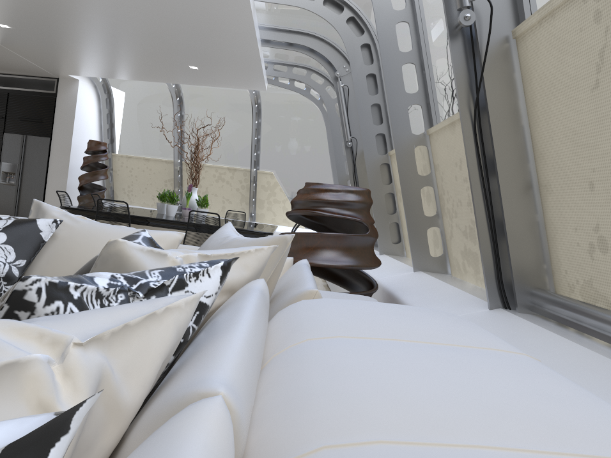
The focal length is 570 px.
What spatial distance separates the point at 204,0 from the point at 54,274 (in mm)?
4087

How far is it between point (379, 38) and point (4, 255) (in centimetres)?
300

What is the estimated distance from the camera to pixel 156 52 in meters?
7.52

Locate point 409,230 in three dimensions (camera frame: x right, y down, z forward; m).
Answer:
(0.75, 0.01, 4.07)

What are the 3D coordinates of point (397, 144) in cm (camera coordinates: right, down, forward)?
(66, -60, 405)

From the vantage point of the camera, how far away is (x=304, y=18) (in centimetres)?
647

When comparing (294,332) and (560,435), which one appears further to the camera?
(294,332)

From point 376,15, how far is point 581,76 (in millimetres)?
2337

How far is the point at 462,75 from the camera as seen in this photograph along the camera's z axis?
2.51 meters

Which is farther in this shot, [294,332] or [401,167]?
[401,167]

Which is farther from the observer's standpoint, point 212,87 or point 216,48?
point 212,87

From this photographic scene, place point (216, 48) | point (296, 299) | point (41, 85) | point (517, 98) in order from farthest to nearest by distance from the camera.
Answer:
point (41, 85), point (216, 48), point (517, 98), point (296, 299)

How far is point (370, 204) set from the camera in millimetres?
3334

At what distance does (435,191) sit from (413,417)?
358 cm

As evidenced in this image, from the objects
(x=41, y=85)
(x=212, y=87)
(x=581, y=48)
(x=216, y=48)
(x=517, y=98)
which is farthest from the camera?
(x=41, y=85)

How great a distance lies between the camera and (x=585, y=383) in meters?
1.54

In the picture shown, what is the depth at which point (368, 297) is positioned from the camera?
274cm

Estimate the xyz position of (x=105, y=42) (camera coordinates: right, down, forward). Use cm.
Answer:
(-260, -242, 732)

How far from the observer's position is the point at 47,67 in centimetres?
944

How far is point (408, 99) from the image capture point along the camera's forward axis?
404 cm

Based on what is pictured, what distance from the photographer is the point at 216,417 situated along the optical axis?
1.65ft

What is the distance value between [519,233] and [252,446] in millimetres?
2079

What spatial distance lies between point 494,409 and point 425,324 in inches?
19.9
